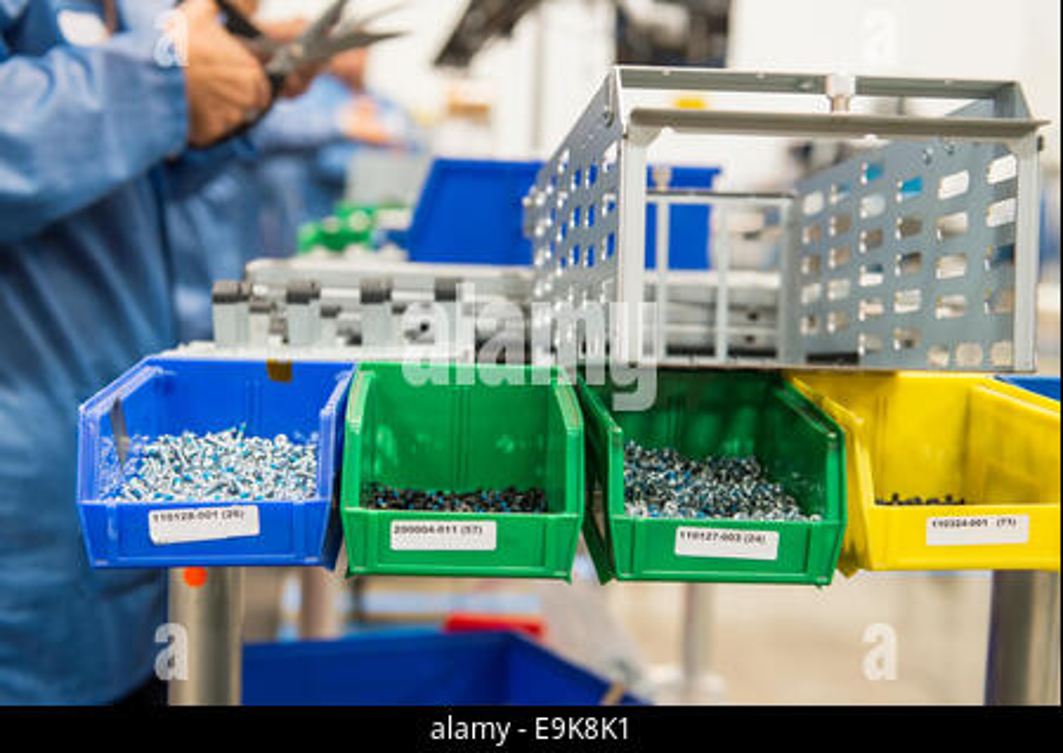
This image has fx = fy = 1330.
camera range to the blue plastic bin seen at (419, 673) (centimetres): 96.7
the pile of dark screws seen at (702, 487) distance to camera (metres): 0.587
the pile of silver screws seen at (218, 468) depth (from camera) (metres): 0.559
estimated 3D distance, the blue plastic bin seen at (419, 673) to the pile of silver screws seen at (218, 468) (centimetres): 44.8
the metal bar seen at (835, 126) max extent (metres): 0.165
